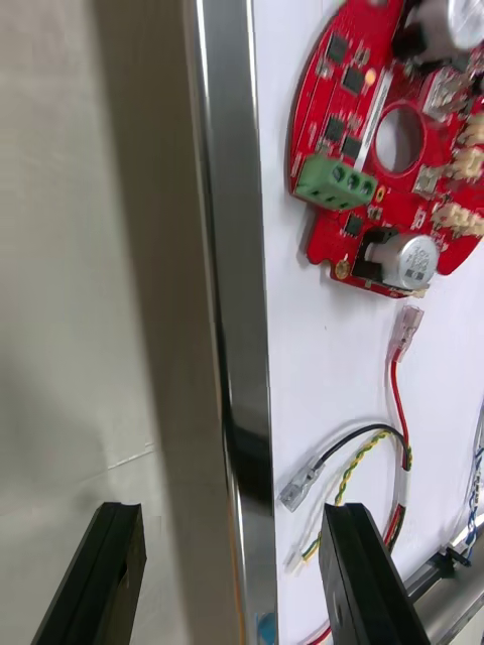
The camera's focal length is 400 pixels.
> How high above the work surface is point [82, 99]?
0.000 m
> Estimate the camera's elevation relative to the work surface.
0.094 m
